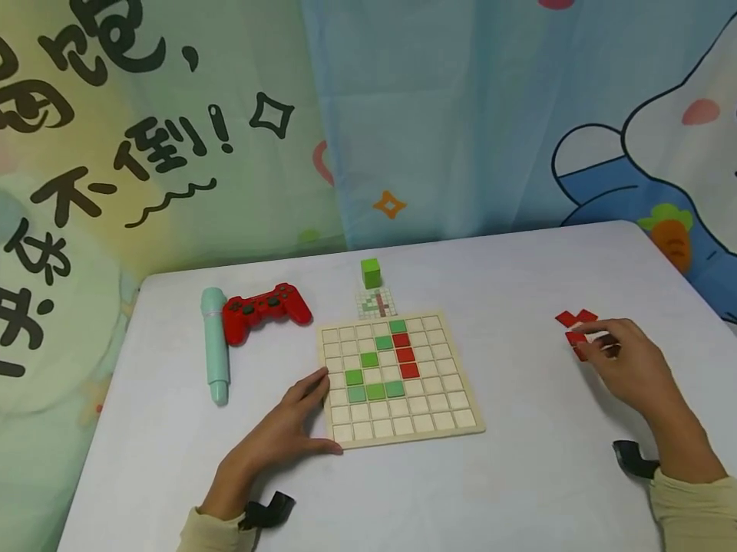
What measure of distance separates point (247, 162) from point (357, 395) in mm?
450

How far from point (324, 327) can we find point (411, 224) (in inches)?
11.59

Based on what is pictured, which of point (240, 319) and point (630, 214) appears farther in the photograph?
point (630, 214)

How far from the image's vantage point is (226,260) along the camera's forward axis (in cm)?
78.9

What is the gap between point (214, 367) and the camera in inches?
23.27

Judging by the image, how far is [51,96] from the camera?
0.428 metres

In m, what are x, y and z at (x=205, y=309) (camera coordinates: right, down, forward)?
(-0.289, 0.067, 0.647)

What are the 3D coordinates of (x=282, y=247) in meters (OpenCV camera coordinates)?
(-0.183, -0.067, 0.787)

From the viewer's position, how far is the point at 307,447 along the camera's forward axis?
19.64 inches

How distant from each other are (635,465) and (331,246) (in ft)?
1.949

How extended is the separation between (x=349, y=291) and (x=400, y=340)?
0.457ft

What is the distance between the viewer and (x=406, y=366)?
604 mm

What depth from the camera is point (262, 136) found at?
0.569 m

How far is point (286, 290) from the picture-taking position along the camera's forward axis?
2.183 feet

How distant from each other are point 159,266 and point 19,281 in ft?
0.995

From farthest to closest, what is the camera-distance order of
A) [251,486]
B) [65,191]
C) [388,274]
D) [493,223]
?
[493,223]
[388,274]
[65,191]
[251,486]

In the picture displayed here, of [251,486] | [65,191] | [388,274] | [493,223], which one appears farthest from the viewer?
[493,223]

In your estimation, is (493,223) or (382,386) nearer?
(382,386)

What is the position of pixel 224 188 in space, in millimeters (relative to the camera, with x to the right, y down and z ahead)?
(-256, -173, 650)

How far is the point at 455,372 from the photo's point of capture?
0.596 metres

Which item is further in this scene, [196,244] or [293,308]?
[196,244]

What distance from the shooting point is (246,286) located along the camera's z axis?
2.360 feet

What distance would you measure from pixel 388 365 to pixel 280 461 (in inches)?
8.73
